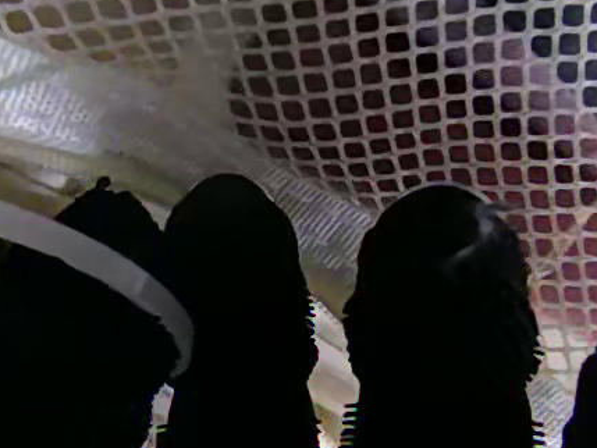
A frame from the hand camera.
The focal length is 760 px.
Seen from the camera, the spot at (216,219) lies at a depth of 4 inches.
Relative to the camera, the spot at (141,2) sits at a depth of 4 inches.
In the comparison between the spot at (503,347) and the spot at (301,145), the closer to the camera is the spot at (503,347).
